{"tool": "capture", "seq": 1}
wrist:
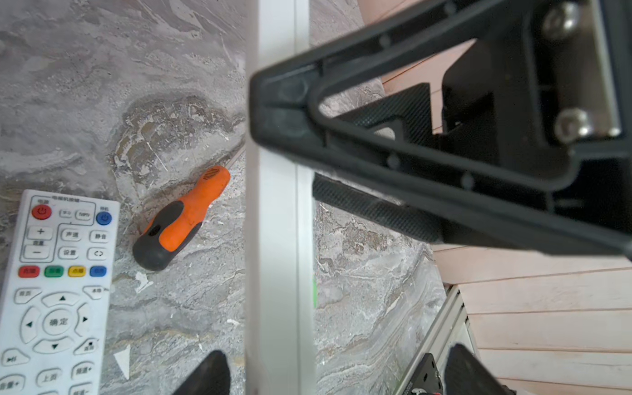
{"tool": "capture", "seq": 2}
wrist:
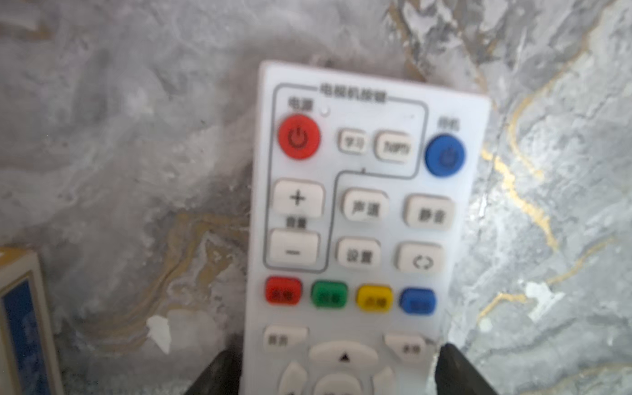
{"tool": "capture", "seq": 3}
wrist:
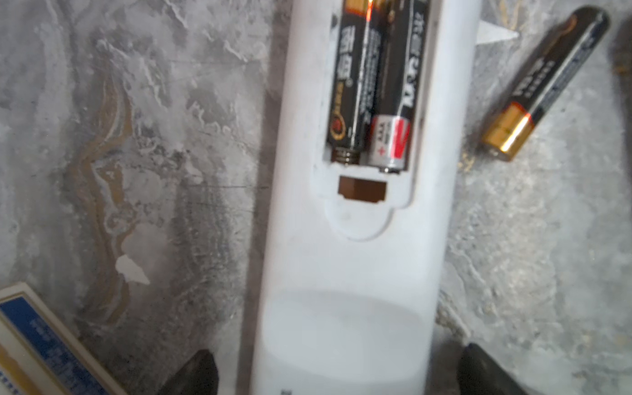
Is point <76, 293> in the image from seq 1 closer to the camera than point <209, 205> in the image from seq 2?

no

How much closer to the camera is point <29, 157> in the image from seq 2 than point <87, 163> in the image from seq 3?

2.7 cm

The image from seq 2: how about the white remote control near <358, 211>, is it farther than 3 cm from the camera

yes

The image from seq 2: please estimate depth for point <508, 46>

7.1 cm

